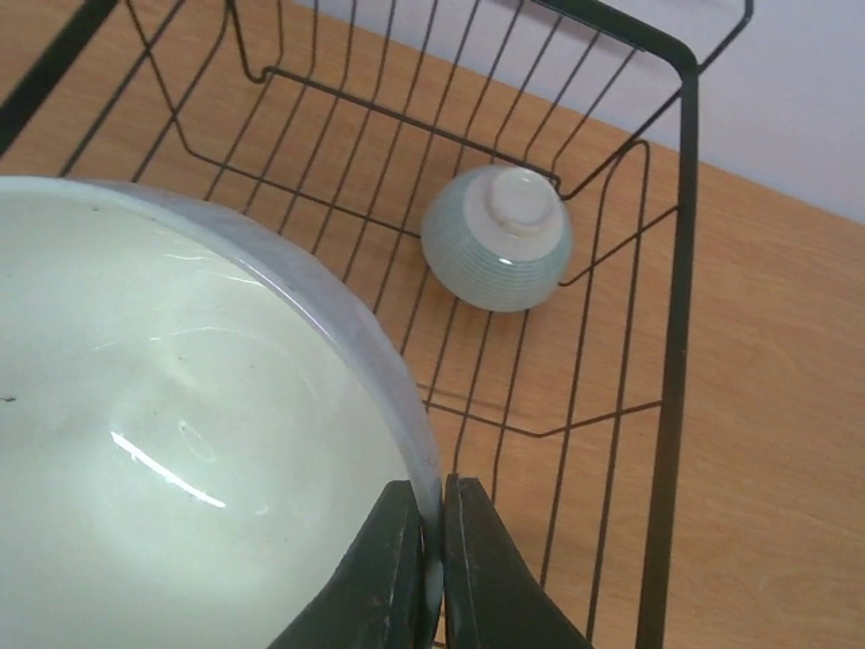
Query: If you swept your gaze across the photo from one side edge to the other, which edge, right or left, should you start from to reach the glossy white bowl at (176, 446) as early as possible?
Result: left
Query: In which direction, left or right, would the glossy white bowl at (176, 446) travel across the frame if it were brought toward the middle?
Result: right
